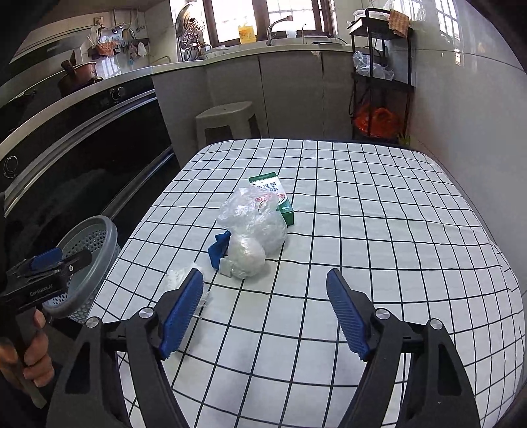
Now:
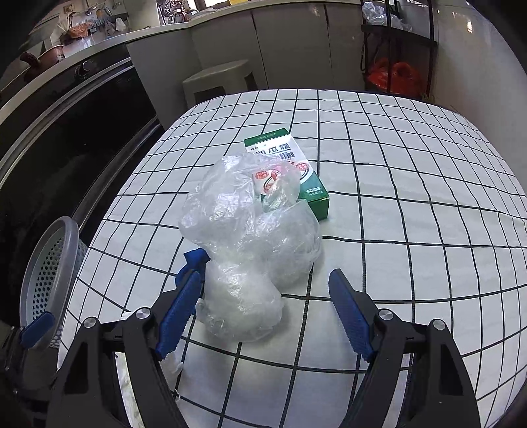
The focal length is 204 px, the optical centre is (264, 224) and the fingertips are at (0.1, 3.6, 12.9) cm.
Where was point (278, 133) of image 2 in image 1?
[270, 175]
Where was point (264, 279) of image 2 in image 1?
[258, 242]
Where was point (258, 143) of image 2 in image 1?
[257, 181]
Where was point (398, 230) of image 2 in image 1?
[335, 231]
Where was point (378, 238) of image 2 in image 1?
[322, 234]
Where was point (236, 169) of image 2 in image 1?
[246, 195]
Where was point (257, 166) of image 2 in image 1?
[257, 194]
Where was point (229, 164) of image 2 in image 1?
[242, 192]
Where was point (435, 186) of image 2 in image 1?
[370, 207]
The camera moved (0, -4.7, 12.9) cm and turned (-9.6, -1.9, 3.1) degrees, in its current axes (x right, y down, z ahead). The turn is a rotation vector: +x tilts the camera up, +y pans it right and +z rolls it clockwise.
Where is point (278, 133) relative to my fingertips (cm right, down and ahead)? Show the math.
Match in image 1: (270, 175)
Lens distortion: small
Corrected for the turn = (270, 175) rotated by (9.6, 1.9, -3.1) degrees = (274, 136)
Disparity in x = 274 - 278 = -4 px, too small to triangulate
Depth by eye ≈ 20.3 cm
Right of the camera ≈ 1.5 cm
Down from the camera ≈ -9.8 cm
Offset = (right, down, depth) - fingertips = (1.5, -9.8, 20.3) - (0.1, 3.6, 12.9) = (1.4, -13.4, 7.4) cm
Would closing now pinch that exact spot? no
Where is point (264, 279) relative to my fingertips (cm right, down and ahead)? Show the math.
Match in image 1: (258, 242)
Lens distortion: small
Corrected for the turn = (258, 242) rotated by (9.6, 1.9, -3.1) degrees = (265, 208)
Disparity in y = 208 - 279 = -71 px
Pixels from centre = 208 - 224 = -16 px
Depth = (focal length * move down - pixels from centre * move ahead) / disparity = (204 * (-4.7) - (-16) * 12.9) / (-71) = (-958.8 - (-206.4)) / (-71) = -752.4 / (-71) = 10.6 cm
Right of the camera = (x - centre x) * depth / focal length = (264 - 264) * 10.6 / 204 = 0.0 cm
Down from the camera = (y - centre y) * depth / focal length = (279 - 224) * 10.6 / 204 = 2.9 cm
Offset = (right, down, depth) - fingertips = (0.0, 2.9, 10.6) - (0.1, 3.6, 12.9) = (-0.1, -0.7, -2.3) cm
Would closing now pinch that exact spot? maybe
